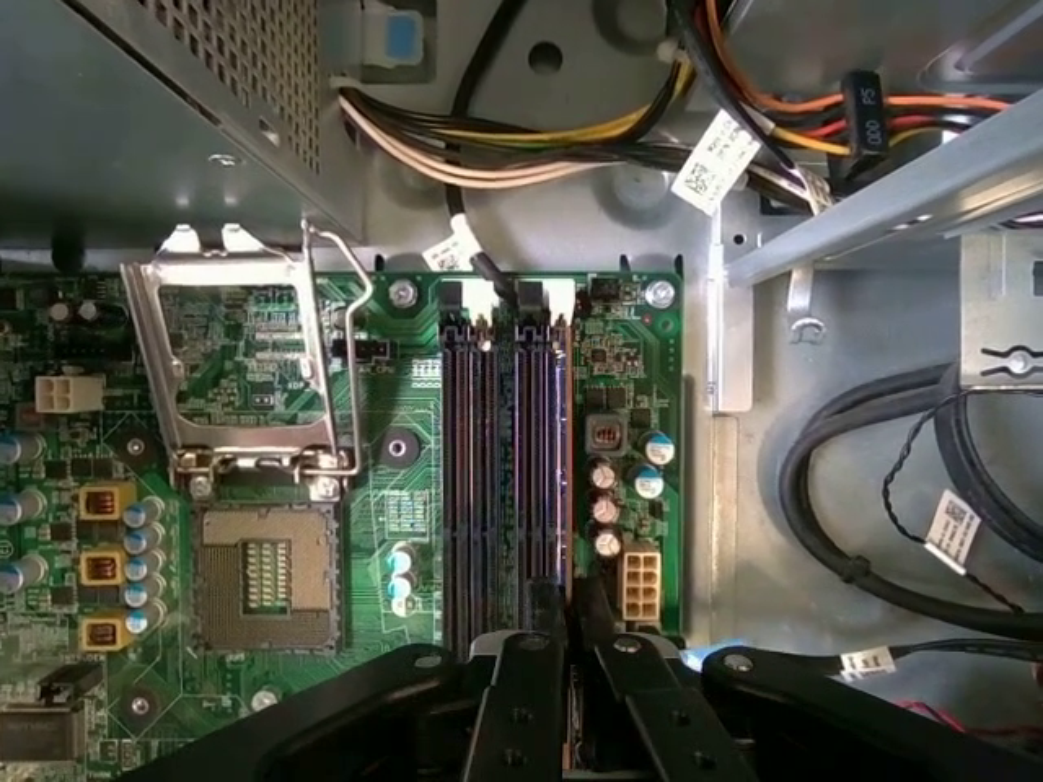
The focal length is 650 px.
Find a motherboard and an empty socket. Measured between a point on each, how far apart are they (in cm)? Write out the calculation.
Motherboard: at (98, 409), depth ≈ 17.9 cm
Empty socket: at (263, 571), depth ≈ 18.2 cm
Offset across the image ≈ 6.5 cm
Depth offset = 18.2 - 17.9 = 0.3 cm
Distance = sqrt(offset across the image^2 + depth offset^2) = sqrt(6.5^2 + 0.3^2) = 6.5 cm
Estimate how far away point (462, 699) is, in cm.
10.3
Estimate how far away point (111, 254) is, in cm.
18.6
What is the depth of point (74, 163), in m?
0.114
